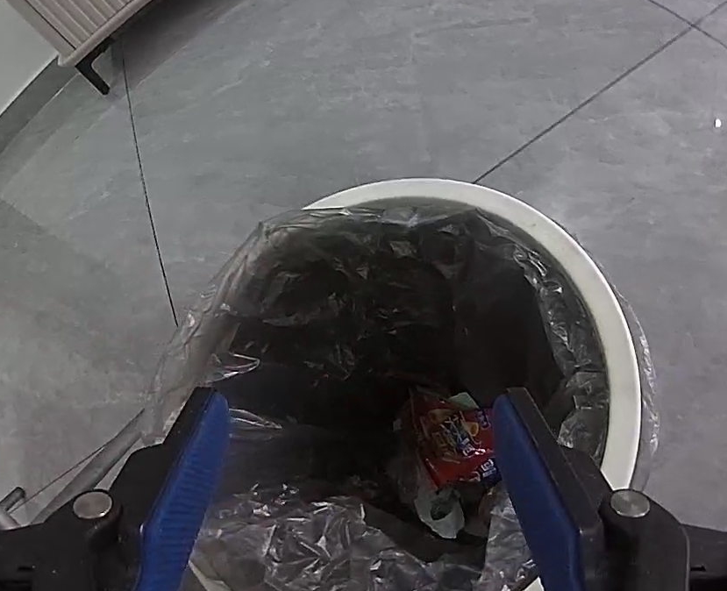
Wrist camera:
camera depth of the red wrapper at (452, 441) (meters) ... 0.371
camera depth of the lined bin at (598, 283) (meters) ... 0.226
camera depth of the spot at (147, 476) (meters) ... 0.088
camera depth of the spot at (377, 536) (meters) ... 0.224
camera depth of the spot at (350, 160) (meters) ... 0.697
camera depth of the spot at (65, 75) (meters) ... 1.304
